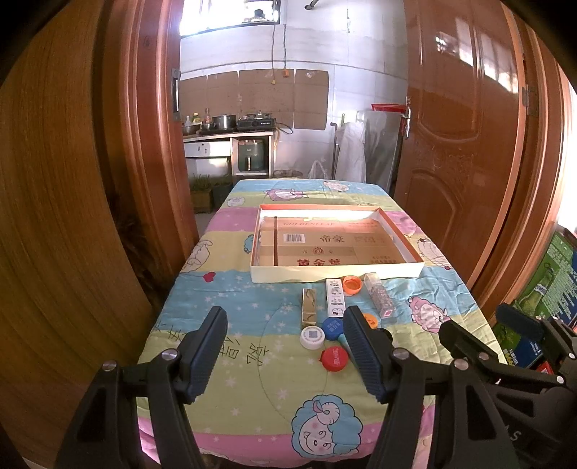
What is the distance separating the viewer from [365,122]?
6.191ft

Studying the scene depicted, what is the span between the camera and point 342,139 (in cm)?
149.7

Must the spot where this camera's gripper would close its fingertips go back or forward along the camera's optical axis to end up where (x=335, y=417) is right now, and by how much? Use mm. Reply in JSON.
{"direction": "forward", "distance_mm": 47}

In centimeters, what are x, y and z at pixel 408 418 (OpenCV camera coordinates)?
(3.6, 4.8, 4.3)

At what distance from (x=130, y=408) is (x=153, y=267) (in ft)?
0.943

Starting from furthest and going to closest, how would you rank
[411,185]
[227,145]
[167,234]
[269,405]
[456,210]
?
[227,145]
[411,185]
[456,210]
[167,234]
[269,405]

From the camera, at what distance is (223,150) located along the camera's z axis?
1680mm

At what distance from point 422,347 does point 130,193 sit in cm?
45.9

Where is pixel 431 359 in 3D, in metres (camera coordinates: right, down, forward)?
(0.191, 0.141, 0.220)

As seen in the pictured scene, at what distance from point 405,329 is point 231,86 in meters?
2.404

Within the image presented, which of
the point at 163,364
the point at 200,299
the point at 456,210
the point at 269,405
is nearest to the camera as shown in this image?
the point at 163,364

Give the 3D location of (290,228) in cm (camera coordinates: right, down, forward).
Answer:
(0.8, -5.0, 46.9)

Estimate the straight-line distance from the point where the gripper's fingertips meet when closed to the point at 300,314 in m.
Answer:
0.174

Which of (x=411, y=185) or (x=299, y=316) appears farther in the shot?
(x=411, y=185)

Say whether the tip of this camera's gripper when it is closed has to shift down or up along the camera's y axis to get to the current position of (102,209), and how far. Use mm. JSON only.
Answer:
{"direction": "up", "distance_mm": 83}

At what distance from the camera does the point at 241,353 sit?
9.52 inches

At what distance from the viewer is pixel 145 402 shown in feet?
0.546

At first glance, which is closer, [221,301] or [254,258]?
[221,301]

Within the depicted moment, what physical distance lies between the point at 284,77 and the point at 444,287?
2260 mm

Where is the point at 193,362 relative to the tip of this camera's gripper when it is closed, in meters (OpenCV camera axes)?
(-0.035, 0.007, -0.060)

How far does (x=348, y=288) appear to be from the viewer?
32.3 centimetres

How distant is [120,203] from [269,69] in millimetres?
2208

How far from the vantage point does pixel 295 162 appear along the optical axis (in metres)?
2.164

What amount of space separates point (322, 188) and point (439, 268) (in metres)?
0.452

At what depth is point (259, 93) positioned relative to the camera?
178.0cm

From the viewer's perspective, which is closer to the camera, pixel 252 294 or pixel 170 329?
pixel 170 329

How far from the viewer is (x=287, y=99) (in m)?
1.816
